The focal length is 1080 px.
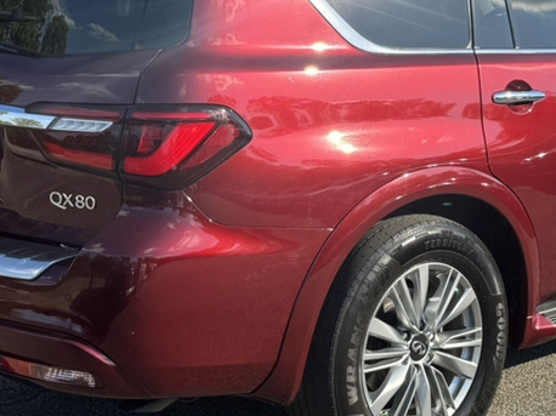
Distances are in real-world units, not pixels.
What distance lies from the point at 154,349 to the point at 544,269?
5.10ft

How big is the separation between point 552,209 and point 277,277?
3.98 ft

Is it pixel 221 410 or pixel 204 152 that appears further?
pixel 221 410

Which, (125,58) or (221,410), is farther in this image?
(221,410)

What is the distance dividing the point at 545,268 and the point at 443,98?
2.71ft

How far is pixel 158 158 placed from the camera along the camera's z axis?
295 centimetres

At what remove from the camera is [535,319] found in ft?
12.6

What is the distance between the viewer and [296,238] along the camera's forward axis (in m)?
3.10

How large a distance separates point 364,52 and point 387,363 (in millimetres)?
976

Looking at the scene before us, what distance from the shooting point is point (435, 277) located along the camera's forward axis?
11.5ft

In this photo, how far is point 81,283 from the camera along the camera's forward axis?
2980 mm

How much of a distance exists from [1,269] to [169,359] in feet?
1.76

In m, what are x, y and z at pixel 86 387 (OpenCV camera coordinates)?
(-0.52, 0.49, 3.07)

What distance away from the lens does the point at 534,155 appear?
3674 mm

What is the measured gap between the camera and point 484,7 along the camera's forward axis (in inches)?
147

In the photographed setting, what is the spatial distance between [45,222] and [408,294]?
1130mm

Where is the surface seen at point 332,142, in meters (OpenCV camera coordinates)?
(0.16, -0.19, 3.16)

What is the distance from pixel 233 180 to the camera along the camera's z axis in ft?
9.82

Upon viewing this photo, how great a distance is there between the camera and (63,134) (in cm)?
305

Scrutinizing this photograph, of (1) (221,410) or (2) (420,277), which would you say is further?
(1) (221,410)

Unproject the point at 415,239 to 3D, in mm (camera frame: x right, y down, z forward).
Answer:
(425, 98, 3338)
